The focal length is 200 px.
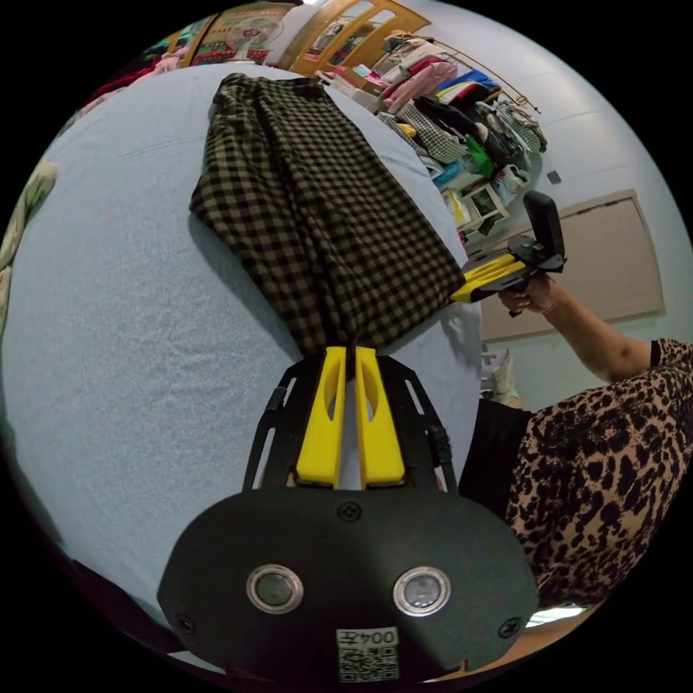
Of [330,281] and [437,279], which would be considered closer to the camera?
[330,281]

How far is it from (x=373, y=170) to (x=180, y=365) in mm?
391

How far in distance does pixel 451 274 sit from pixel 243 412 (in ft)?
1.035

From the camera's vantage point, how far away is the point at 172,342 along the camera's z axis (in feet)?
0.450

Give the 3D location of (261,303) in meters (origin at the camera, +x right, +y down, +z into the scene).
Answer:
(-0.083, -0.048, 0.182)

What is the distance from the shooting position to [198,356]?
0.488 feet

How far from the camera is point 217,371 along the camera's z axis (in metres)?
0.156

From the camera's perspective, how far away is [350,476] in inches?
8.17

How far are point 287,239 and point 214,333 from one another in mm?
113

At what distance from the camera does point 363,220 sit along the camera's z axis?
242 millimetres

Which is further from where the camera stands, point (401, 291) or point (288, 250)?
point (401, 291)

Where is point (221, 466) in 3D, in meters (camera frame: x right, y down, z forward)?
(-0.114, 0.102, 0.147)

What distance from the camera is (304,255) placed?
0.615 ft

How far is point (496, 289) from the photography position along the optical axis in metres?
0.235

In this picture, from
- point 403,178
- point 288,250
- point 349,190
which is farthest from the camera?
point 403,178

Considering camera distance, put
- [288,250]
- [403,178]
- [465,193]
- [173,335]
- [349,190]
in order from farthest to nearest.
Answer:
[465,193], [403,178], [349,190], [288,250], [173,335]

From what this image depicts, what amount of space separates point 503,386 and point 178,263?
1.898 m

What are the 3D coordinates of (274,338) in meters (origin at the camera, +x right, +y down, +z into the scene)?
(-0.070, -0.014, 0.186)

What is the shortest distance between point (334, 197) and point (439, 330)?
0.256m

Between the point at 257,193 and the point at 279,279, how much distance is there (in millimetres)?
103

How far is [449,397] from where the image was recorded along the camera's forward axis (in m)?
0.321

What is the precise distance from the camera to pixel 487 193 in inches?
47.49

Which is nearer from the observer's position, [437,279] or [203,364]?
[203,364]
